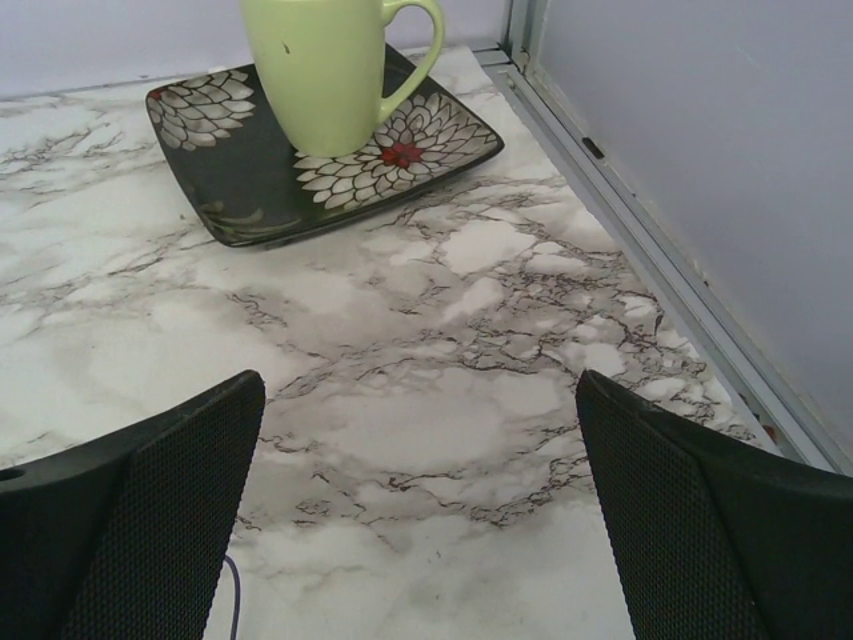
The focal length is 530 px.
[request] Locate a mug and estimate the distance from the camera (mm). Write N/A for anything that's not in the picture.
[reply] <327, 66>, 293 millimeters
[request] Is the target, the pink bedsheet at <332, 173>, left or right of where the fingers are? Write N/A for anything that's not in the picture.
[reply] N/A
